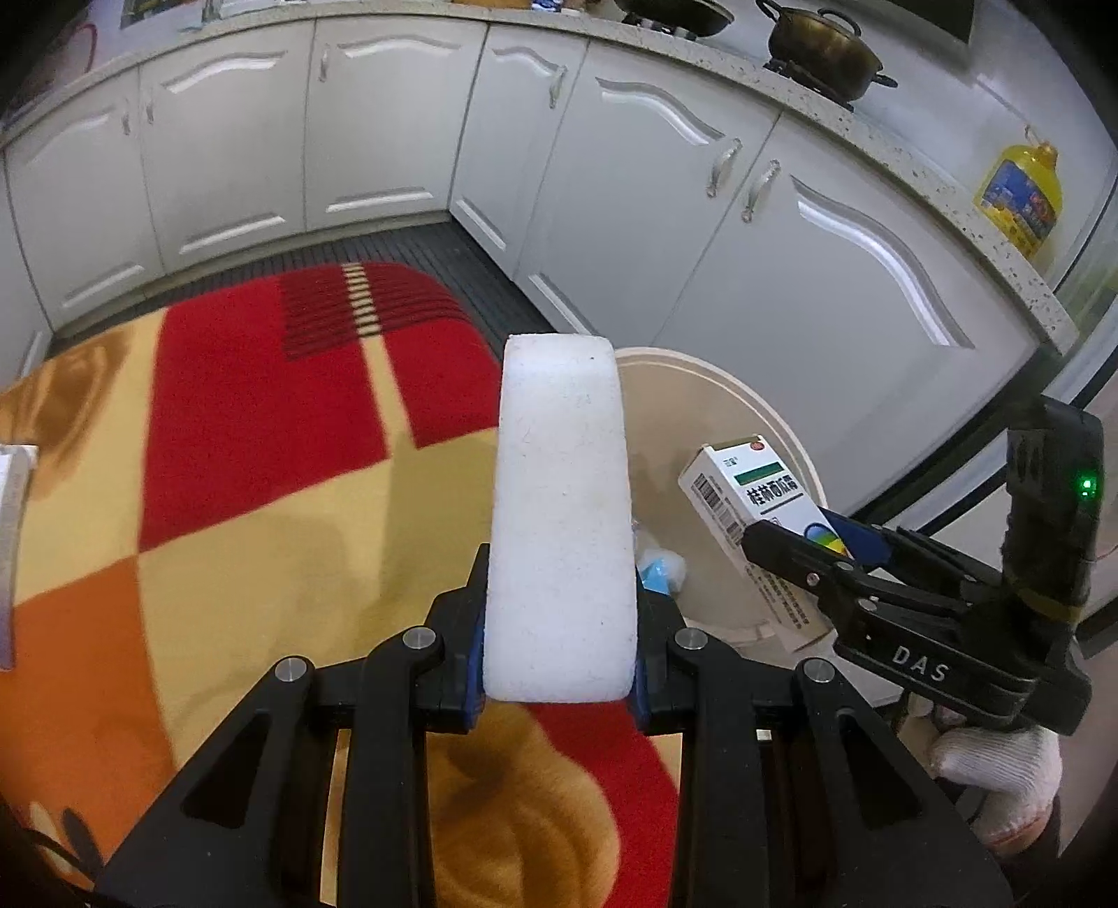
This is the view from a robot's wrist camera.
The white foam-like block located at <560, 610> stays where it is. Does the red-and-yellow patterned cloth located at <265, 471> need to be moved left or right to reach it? right
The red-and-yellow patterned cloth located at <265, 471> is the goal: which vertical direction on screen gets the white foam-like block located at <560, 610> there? up
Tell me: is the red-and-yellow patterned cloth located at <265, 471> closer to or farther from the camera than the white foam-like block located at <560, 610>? farther
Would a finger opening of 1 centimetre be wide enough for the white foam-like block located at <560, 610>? no
